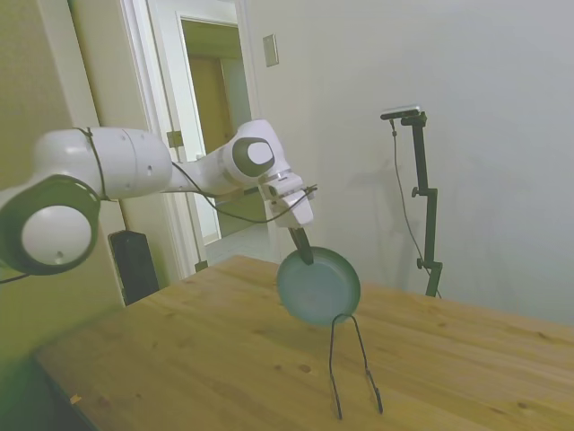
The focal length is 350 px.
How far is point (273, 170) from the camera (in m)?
0.79
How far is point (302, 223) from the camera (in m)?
0.74
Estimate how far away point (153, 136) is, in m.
0.57
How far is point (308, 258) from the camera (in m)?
0.84
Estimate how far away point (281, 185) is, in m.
0.75
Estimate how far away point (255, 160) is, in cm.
72.0
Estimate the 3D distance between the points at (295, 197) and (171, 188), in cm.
25.0
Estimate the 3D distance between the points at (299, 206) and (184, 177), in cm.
24.4
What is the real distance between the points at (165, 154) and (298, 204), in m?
0.29
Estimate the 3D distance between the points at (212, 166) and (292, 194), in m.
0.18
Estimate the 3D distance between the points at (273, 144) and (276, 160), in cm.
3.7
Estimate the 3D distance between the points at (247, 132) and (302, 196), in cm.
18.2
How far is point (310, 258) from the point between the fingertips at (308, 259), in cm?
1.0
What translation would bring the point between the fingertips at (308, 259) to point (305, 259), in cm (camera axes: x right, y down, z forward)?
-0.9, -0.4, -1.2
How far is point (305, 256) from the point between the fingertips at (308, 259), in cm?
1.9
